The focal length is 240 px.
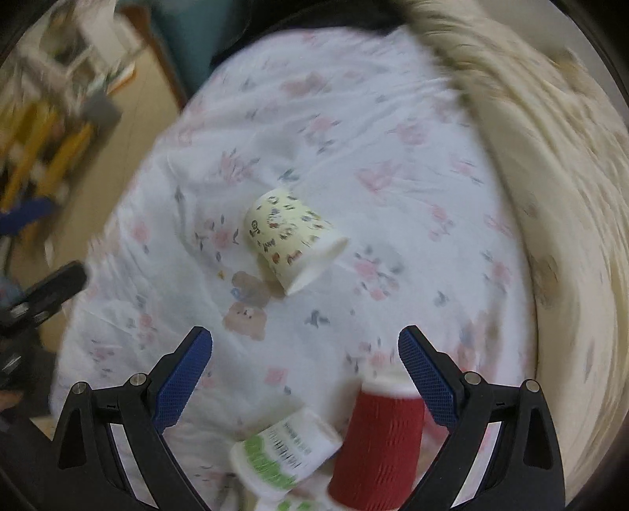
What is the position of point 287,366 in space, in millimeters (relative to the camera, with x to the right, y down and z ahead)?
(-16, 98, 211)

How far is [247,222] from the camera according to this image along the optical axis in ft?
0.648

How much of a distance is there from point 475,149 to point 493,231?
5.00 inches

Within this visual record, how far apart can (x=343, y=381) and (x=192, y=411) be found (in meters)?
0.161

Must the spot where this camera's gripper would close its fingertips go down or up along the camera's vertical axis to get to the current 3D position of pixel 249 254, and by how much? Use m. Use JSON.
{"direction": "up", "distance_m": 0.043}

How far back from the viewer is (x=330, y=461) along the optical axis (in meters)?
0.186

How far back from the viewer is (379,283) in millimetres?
229

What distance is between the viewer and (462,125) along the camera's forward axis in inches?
10.53

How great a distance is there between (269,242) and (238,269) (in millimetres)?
62

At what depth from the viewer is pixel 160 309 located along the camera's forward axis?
0.221 metres

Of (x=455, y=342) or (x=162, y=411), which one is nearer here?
(x=162, y=411)

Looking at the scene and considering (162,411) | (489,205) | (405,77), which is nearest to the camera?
(162,411)

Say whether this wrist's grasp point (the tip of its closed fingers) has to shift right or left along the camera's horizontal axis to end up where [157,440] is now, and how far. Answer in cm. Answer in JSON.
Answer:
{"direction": "left", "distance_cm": 4.2}

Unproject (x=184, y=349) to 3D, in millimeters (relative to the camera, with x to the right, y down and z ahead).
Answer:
(-53, 39, 93)

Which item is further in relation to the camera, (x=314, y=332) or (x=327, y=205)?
(x=327, y=205)

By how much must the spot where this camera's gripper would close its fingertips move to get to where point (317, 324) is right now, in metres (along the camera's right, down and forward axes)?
(0.010, 0.022, 0.091)

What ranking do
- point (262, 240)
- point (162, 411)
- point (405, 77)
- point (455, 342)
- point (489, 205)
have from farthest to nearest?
point (405, 77), point (489, 205), point (455, 342), point (262, 240), point (162, 411)

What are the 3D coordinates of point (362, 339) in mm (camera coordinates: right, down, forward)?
(55, 74, 219)

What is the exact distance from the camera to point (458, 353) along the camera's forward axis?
21.3cm

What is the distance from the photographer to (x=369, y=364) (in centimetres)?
21.3

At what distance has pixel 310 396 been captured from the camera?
8.07 inches

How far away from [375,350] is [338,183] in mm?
173

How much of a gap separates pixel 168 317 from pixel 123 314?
0.212 feet

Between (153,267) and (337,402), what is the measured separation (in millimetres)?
238

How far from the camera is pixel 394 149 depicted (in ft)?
0.826

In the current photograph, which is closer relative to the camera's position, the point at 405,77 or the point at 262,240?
the point at 262,240

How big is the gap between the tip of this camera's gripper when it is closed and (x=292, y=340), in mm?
96
